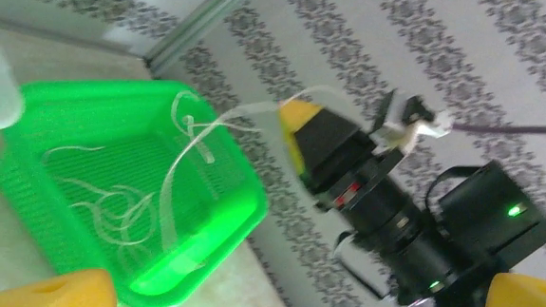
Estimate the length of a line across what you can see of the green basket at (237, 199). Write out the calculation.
True size ≈ 26.3 cm
Edges: (59, 81), (199, 283)
Size in pixels = √((199 − 59)² + (283 − 81)²) = 246 px
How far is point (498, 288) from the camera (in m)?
0.09
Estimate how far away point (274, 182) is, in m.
0.77
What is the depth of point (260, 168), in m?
0.78
